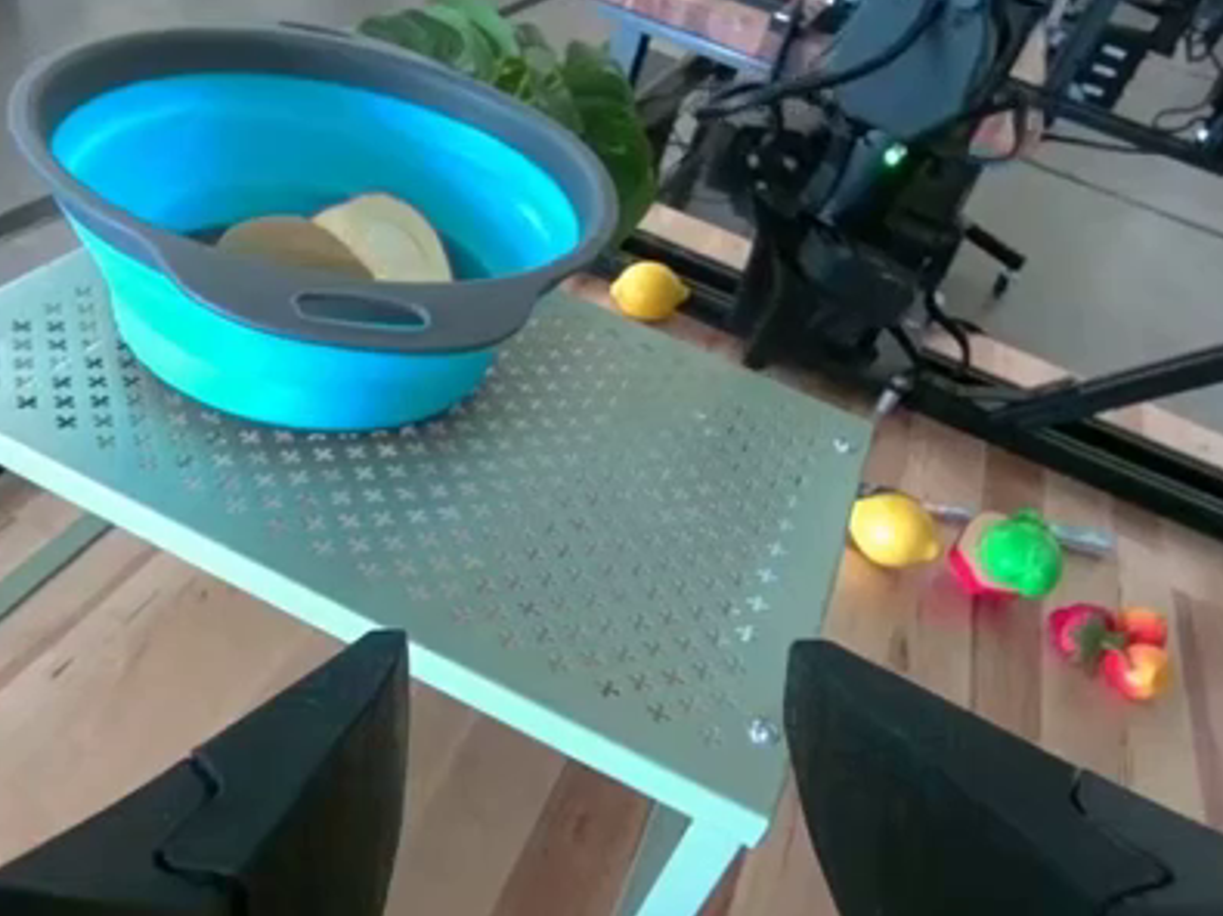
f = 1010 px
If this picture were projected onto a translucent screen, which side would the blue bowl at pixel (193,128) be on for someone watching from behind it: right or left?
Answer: Right
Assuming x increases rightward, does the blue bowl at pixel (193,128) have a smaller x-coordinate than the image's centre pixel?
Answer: Yes
